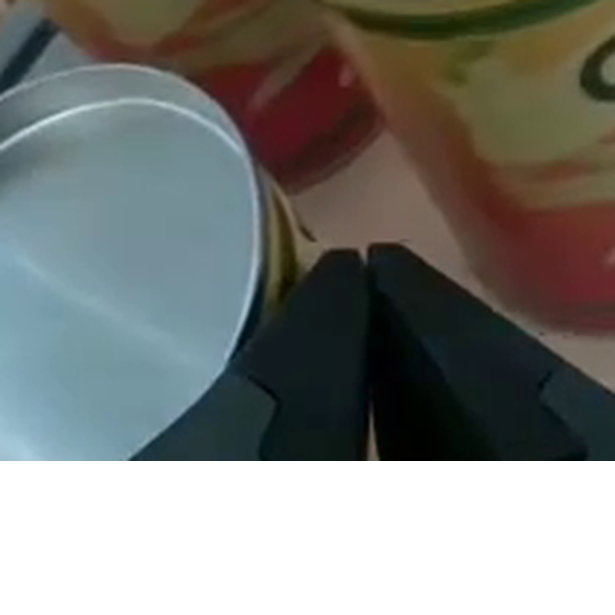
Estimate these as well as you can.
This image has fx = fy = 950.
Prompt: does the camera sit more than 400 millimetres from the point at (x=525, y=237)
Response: No

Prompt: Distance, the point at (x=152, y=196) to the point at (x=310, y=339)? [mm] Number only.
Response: 42

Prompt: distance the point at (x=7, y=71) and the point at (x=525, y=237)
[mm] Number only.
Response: 1707

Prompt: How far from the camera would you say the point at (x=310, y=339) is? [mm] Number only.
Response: 82

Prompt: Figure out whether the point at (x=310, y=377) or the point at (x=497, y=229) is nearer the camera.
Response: point at (x=310, y=377)

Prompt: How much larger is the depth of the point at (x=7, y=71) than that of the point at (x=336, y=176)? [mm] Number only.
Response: 1499

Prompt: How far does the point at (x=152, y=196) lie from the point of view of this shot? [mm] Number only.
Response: 116

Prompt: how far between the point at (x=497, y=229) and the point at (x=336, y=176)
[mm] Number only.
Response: 74

